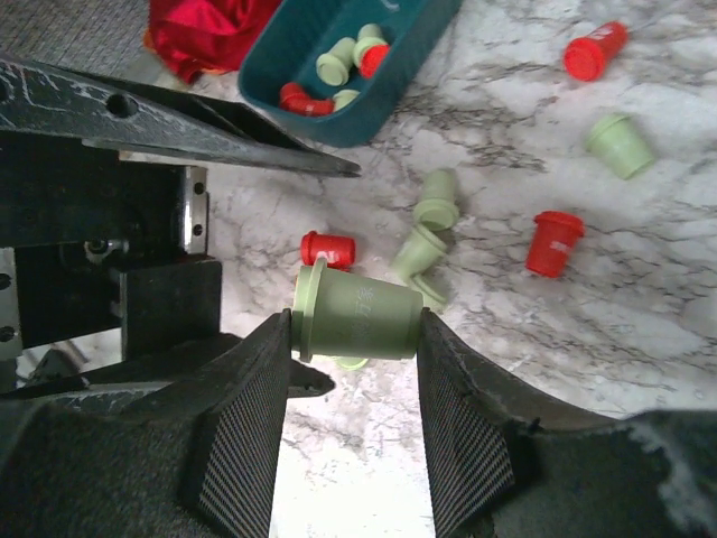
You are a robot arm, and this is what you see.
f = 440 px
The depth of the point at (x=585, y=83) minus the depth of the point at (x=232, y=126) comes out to 7.6 in.
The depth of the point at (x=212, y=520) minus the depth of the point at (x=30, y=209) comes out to -3.1 in.
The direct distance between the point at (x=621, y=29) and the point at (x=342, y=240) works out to 11.0 in.
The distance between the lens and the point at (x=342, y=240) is 14.9 in.
